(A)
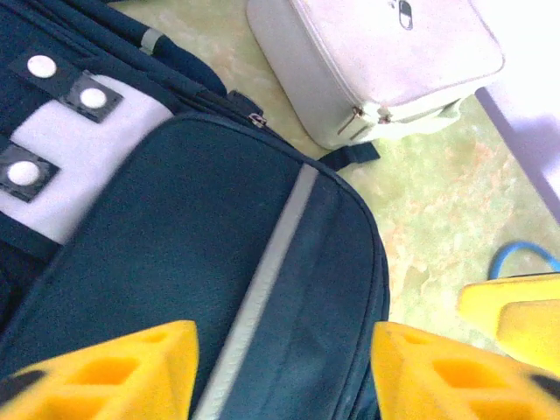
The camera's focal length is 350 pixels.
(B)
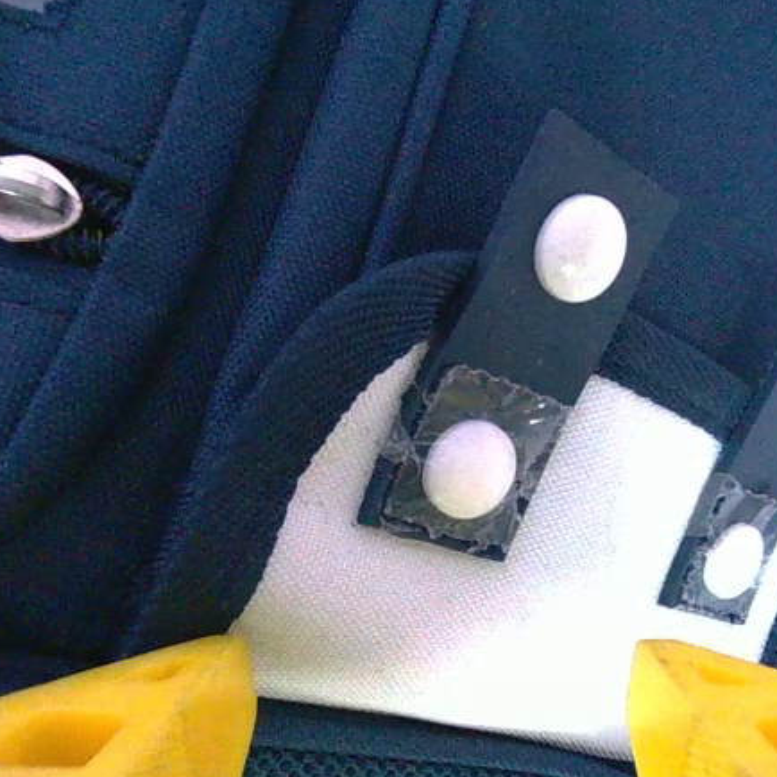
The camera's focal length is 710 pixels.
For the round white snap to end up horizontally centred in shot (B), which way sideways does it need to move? left
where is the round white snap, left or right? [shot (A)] left
